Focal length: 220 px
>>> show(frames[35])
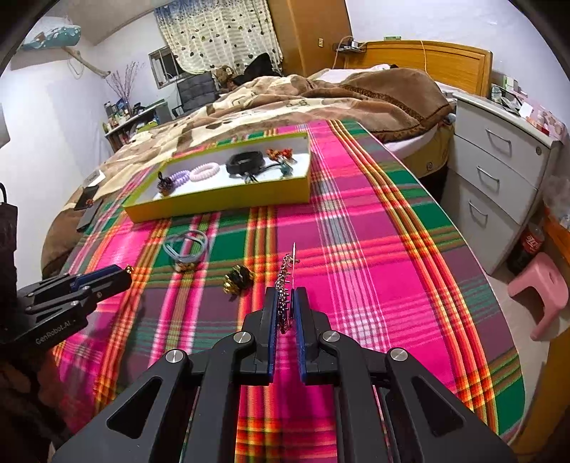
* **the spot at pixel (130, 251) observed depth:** 9.5 inches
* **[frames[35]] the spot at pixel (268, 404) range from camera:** 4.1 inches
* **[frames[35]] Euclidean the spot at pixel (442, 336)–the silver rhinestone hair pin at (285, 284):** 4.6 inches
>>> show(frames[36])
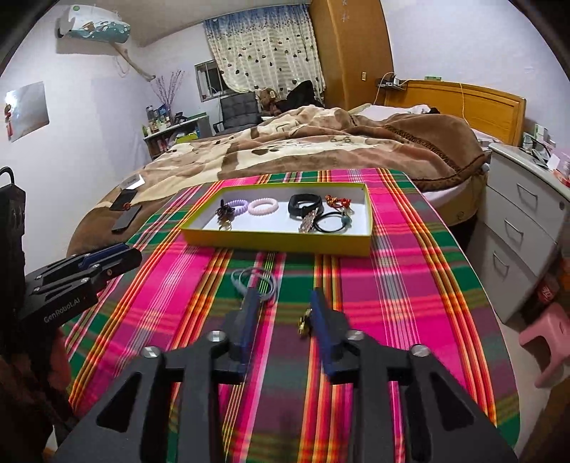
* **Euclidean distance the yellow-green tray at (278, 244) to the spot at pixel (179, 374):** 8.9 inches
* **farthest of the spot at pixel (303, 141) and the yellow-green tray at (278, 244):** the spot at pixel (303, 141)
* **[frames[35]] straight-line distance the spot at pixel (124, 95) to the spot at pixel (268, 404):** 123.8 inches
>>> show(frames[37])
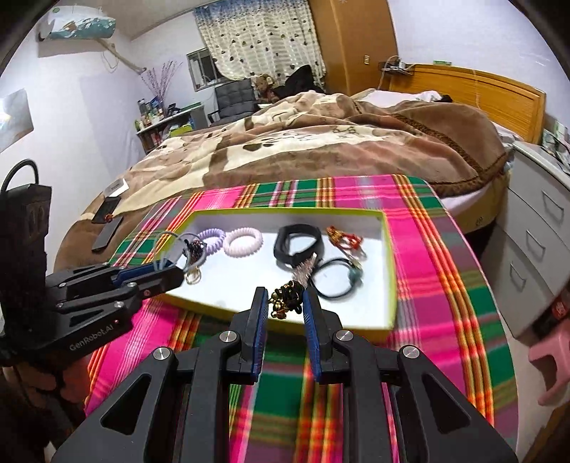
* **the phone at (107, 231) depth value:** 21.4 inches
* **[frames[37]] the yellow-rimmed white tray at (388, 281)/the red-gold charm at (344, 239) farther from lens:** the red-gold charm
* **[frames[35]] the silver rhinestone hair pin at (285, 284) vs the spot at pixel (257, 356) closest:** the spot at pixel (257, 356)
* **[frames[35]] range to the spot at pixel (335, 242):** 7.5 inches
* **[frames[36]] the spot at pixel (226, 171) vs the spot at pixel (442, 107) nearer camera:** the spot at pixel (226, 171)
